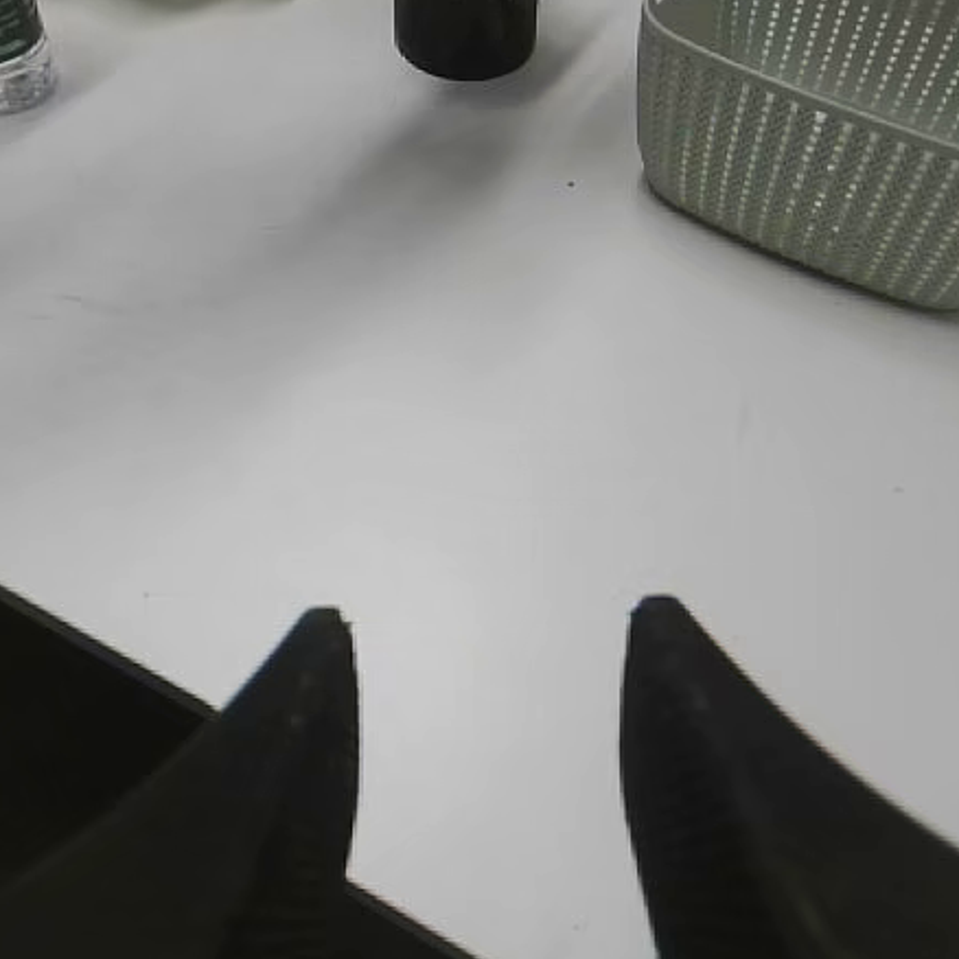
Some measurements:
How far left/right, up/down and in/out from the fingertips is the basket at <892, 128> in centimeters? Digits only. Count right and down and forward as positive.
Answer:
15.9, -1.6, 32.8
